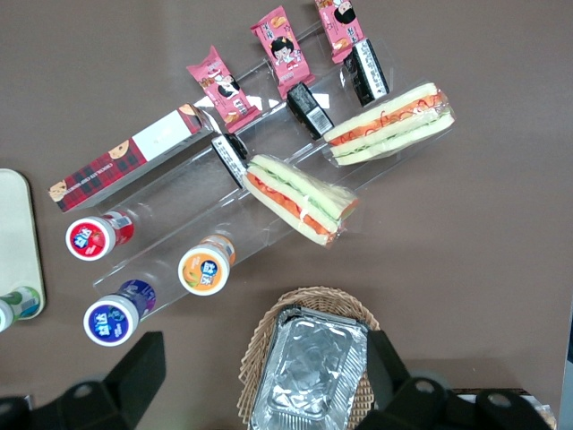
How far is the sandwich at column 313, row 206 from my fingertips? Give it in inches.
9 in

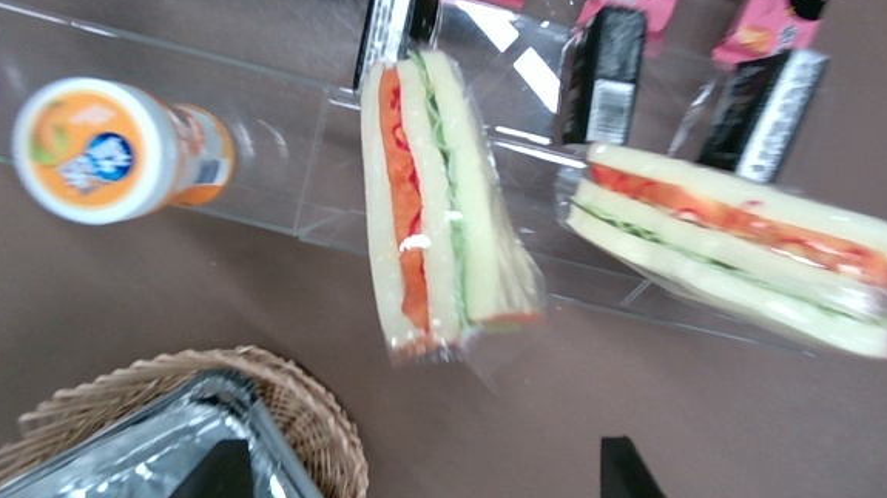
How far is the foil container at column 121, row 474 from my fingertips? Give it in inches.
14 in

